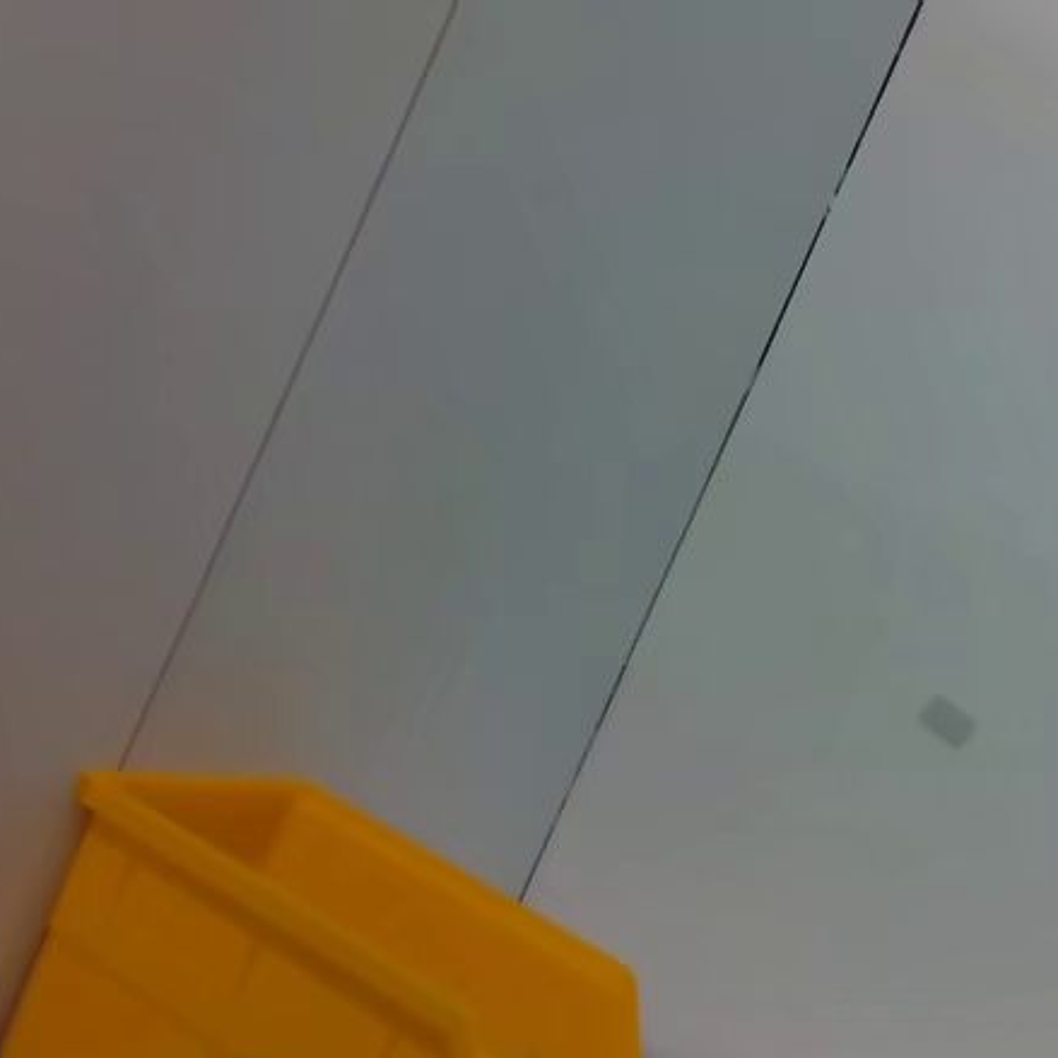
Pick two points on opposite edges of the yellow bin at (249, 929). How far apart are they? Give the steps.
Real span ≈ 22.1 cm
Edge pixels: (37, 965), (620, 965)
Span in the image = 620 - 37 = 583 px
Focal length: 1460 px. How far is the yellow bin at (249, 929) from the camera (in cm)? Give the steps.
Distance from the camera = focal length * real span / span in the image = 1460 * 22.1 / 583 = 55.3 cm
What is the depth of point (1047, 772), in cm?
84.5
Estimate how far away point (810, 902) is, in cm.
87.9
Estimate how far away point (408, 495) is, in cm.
65.1
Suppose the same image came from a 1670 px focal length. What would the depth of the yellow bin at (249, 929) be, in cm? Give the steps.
Distance from the camera = focal length * real span / span in the image = 1670 * 22.1 / 583 = 63.3 cm
